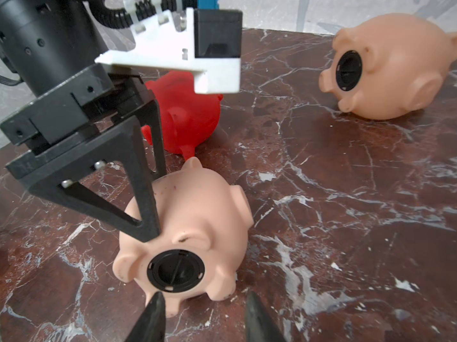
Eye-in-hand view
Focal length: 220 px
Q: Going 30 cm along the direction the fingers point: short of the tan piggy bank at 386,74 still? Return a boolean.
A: False
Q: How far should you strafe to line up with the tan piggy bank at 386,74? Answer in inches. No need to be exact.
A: 8 in to the right.
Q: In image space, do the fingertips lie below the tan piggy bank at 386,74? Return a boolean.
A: True.
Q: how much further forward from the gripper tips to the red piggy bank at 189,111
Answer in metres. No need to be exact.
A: About 0.22 m.
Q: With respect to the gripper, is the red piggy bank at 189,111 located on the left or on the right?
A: Left.
